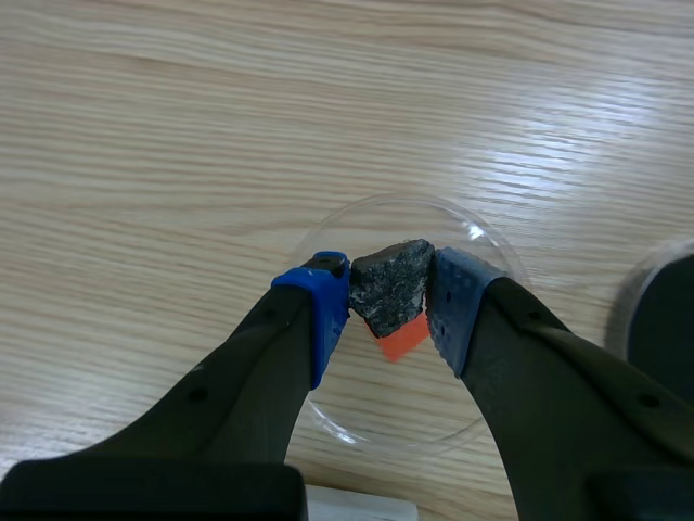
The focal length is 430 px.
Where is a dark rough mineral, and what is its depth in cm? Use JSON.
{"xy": [388, 277], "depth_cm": 12.9}
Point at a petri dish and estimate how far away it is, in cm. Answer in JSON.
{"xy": [382, 406], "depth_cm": 15.9}
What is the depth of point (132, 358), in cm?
16.5
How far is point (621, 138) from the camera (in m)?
0.161
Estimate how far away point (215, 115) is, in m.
0.169
